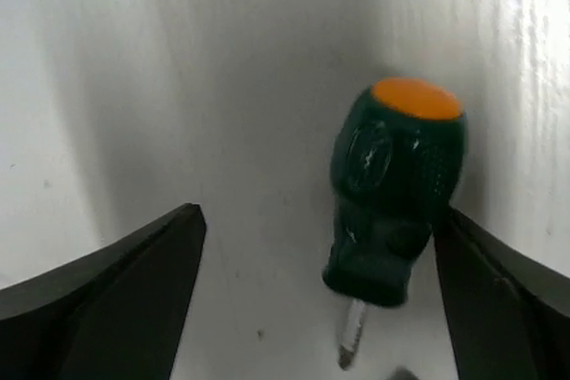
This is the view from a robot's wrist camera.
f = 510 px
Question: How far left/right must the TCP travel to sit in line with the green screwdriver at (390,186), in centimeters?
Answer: Right: 1.9 centimeters

